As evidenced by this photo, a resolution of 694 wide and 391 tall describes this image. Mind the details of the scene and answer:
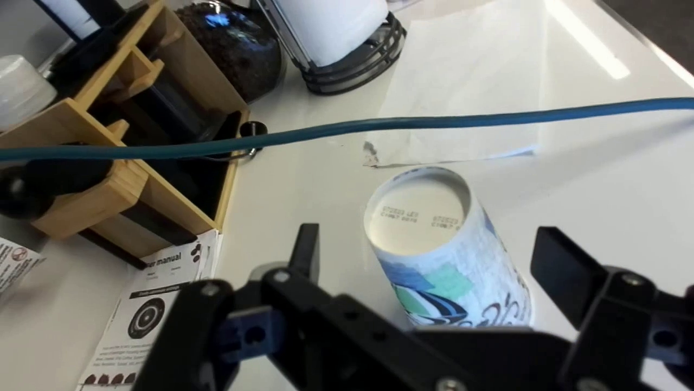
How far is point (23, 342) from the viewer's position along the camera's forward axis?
37.3 centimetres

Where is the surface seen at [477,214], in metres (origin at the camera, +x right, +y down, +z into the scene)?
(0.065, 0.009, 0.202)

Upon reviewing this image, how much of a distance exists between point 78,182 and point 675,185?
469 millimetres

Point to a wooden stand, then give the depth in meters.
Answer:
[108, 201], 0.357 meters

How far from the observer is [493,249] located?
0.21 meters

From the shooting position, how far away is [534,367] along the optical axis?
84 mm

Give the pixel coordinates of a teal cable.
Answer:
(444, 122)

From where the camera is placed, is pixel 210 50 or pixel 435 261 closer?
pixel 435 261

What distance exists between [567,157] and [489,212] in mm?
79

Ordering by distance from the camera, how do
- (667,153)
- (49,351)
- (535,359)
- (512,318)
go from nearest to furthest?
(535,359)
(512,318)
(667,153)
(49,351)

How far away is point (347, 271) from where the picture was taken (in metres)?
0.35

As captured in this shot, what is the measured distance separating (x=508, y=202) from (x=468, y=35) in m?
0.28

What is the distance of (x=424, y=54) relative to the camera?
52.1 centimetres

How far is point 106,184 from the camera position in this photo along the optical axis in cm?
34.5

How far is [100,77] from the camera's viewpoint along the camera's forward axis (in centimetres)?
37.4

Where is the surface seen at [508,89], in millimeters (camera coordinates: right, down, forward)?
(162, -110, 409)

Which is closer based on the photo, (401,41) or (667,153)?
(667,153)

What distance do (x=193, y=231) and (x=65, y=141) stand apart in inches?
5.93

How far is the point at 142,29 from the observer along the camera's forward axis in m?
0.46
